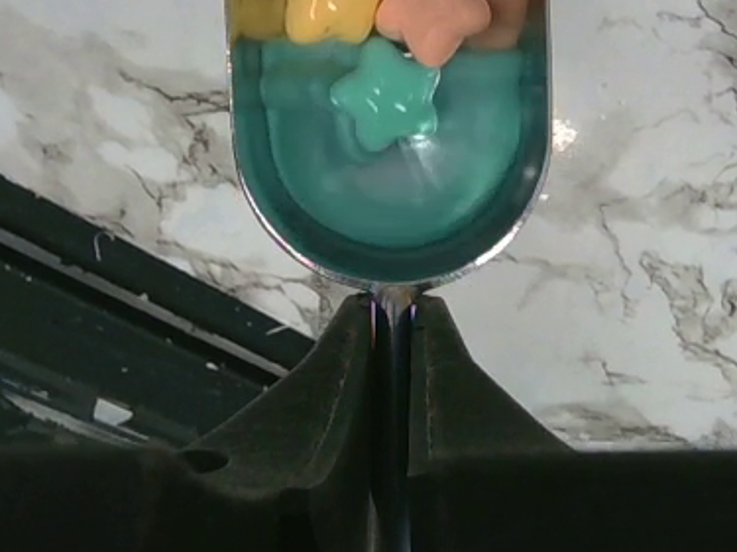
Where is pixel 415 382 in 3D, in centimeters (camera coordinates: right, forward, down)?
(0.6, 10.1, 1.4)

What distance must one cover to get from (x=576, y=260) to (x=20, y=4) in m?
0.216

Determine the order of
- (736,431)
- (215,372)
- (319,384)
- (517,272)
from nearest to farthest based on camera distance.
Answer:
(319,384)
(517,272)
(215,372)
(736,431)

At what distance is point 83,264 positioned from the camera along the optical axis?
12.14 inches

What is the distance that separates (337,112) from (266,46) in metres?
0.016

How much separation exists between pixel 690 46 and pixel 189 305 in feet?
0.704

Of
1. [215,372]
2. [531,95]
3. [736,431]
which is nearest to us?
[531,95]

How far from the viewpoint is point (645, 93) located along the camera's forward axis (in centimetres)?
25.8

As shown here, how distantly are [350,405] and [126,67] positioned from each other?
0.652 feet

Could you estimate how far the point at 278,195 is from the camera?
130mm

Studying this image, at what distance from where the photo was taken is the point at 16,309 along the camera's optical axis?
32.2cm

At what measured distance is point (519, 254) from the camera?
11.91 inches

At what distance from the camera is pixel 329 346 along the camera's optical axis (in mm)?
115

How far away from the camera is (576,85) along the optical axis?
257 mm

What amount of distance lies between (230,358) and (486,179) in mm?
234

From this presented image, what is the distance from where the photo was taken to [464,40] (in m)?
0.120

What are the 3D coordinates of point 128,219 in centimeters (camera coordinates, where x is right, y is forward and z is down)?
(-8.9, 29.3, -2.2)

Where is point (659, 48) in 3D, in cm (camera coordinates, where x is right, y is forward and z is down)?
(9.8, 24.8, -7.7)

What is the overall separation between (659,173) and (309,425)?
23.0 centimetres

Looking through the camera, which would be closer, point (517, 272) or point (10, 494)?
point (10, 494)

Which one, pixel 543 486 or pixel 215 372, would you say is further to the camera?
pixel 215 372

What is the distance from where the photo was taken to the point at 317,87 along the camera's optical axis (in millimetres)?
123

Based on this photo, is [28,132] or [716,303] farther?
[716,303]
